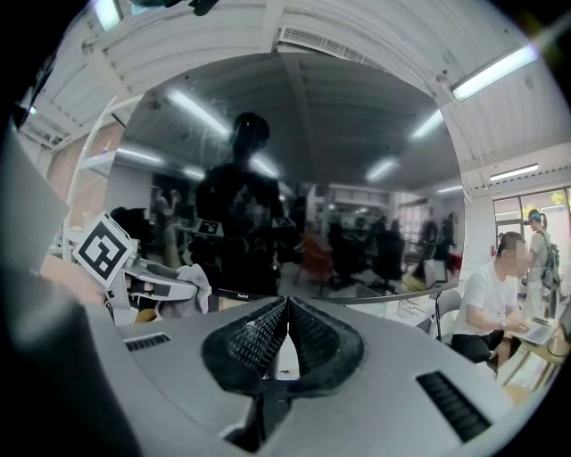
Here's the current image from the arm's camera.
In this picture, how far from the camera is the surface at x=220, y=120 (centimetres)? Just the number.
23.1
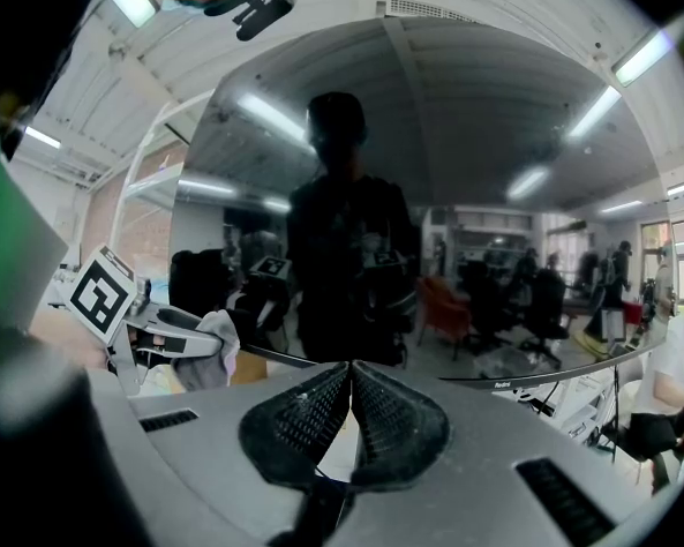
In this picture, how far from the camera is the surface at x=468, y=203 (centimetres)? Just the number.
14.5
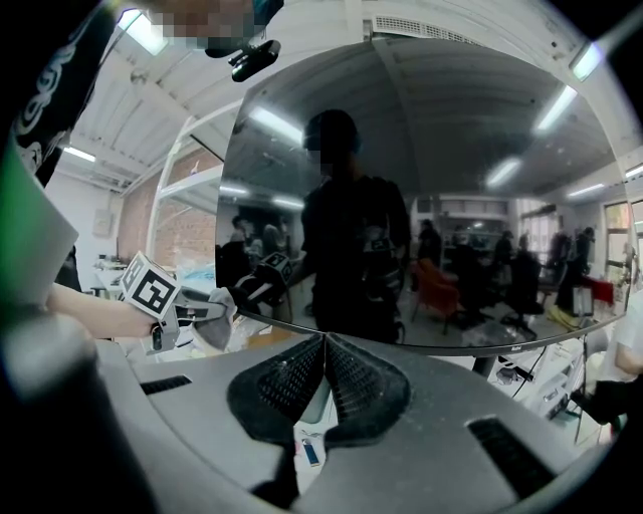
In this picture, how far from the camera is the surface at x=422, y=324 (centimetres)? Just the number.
17.3
